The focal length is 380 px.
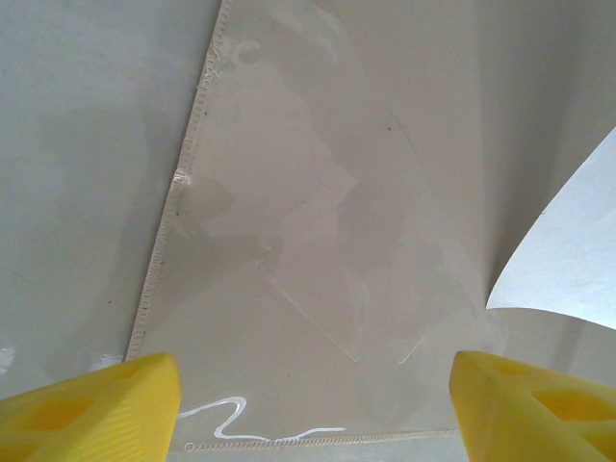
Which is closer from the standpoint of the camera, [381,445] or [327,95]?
[327,95]

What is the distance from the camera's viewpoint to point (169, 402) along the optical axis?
0.290 feet

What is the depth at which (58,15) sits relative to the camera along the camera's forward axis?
0.098m

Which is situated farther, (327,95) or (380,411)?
(380,411)

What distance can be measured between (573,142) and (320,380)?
0.180 m

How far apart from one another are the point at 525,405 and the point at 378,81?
11.7cm

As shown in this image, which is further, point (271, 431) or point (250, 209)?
point (271, 431)

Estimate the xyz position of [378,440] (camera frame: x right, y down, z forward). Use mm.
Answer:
(34, 102, 182)

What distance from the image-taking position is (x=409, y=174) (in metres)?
0.157

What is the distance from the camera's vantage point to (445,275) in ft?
0.585

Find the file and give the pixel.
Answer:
[568, 260]

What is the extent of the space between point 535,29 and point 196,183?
0.167m

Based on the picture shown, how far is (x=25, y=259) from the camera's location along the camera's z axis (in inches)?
4.15

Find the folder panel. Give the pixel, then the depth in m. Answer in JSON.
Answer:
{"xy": [318, 192], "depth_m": 0.141}

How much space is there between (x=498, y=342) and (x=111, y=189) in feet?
0.665

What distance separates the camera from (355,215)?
5.90 inches

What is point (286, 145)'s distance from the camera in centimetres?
13.2

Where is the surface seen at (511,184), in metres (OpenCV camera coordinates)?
(0.100, -0.023, 0.186)

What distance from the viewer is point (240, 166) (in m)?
0.126
